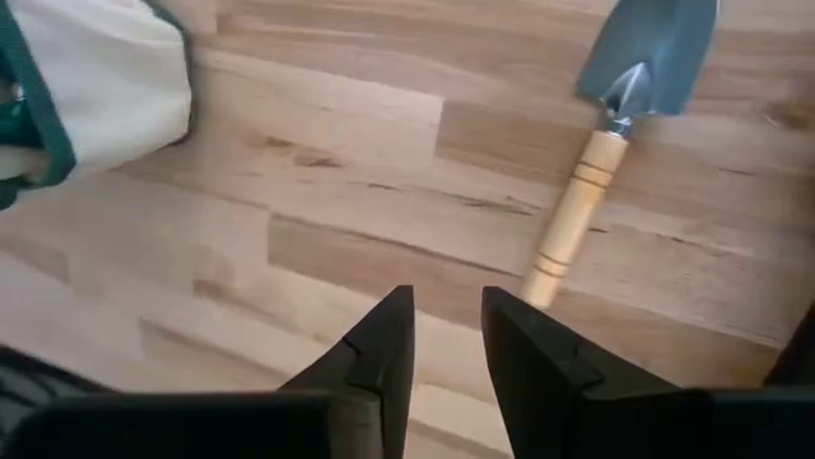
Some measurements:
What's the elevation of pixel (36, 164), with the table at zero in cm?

10.0

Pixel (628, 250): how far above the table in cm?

0.0

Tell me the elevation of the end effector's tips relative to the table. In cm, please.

12.8

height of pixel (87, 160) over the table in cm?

8.9

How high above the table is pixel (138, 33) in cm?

3.9

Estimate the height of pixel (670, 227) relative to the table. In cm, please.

0.0

